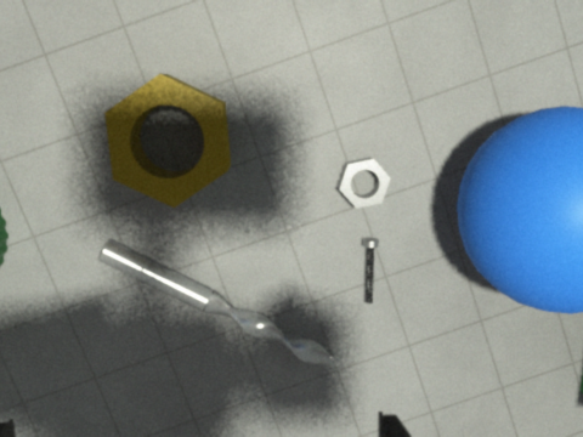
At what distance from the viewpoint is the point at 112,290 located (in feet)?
0.873

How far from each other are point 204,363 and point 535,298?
124mm

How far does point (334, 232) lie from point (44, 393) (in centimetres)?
12.6

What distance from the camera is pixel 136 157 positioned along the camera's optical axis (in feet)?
0.790

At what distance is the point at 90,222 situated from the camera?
0.856 ft

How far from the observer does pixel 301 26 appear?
0.251 metres

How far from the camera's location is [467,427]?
11.11 inches

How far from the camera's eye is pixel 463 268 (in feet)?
0.885

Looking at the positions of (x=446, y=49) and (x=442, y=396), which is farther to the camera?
(x=442, y=396)

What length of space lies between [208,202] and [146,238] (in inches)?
1.04

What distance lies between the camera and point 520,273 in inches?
8.42

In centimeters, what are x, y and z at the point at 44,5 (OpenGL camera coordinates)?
(-8.5, 7.3, -24.6)

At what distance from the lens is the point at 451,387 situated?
0.279 meters

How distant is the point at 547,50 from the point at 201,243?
14.3 cm

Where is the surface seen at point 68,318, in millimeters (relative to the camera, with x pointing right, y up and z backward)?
(-83, -37, -267)
